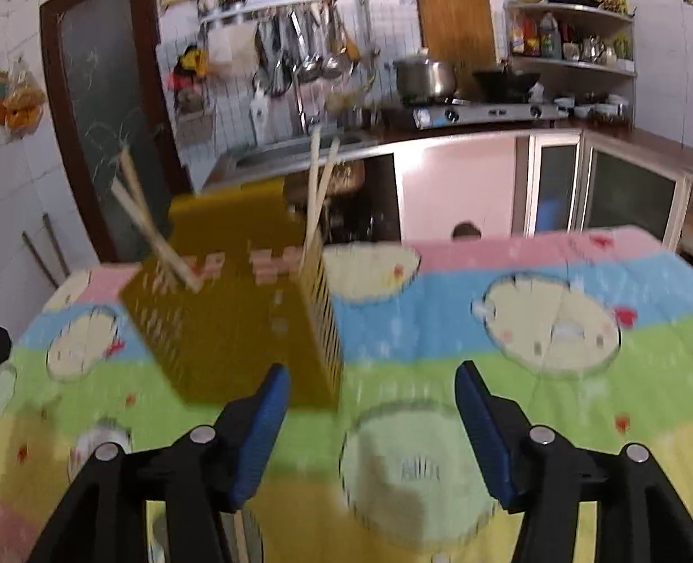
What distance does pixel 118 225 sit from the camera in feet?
4.770

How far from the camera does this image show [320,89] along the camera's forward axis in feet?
4.392

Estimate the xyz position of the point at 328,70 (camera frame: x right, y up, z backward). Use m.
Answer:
(-0.088, 0.881, -1.266)

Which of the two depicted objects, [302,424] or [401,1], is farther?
[401,1]

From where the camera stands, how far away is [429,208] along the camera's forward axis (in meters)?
1.242

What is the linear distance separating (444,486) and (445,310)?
0.179 meters

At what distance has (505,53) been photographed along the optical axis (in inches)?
55.75

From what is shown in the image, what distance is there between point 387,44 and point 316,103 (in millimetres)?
438

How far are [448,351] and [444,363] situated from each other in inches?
0.57

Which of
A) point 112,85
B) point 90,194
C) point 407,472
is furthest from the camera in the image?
point 90,194

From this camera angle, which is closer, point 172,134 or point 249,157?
point 249,157

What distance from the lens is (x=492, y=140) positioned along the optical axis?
3.768 feet

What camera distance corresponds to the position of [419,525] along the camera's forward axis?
0.174 m

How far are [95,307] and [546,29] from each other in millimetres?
2112

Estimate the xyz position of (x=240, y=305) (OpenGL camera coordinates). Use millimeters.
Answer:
(-67, -15, -212)

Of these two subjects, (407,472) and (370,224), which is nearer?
(407,472)

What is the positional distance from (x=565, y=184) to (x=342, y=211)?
1.010 metres

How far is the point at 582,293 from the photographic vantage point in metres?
0.304

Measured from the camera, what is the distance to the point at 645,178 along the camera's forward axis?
2.988 feet

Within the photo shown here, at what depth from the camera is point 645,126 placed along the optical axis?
1169 mm

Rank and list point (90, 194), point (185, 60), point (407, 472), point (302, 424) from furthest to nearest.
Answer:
point (90, 194) > point (185, 60) > point (302, 424) > point (407, 472)

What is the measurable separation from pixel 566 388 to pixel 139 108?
1.714m

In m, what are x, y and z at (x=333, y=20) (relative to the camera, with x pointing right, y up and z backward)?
(-0.075, 1.114, -1.182)
